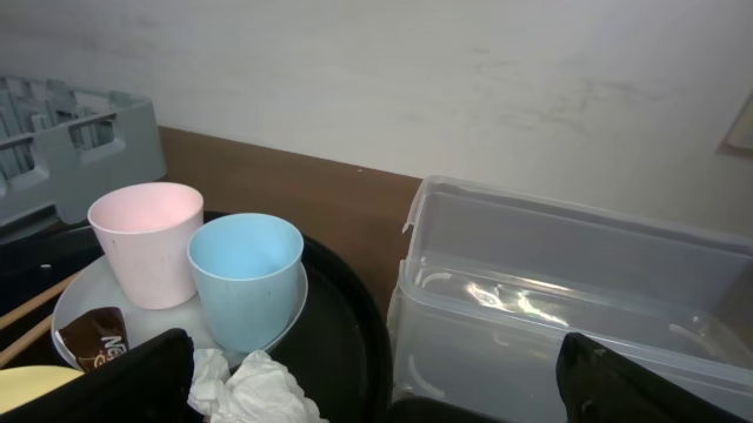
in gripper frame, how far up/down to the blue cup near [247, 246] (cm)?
7.1 cm down.

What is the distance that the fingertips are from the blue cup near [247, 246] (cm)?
21.0 cm.

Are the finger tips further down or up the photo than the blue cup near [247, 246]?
Down.

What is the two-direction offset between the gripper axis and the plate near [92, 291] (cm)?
22.7 cm left, 11.5 cm down.

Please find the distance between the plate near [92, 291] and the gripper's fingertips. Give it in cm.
30.9 cm.

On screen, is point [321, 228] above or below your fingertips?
Above.

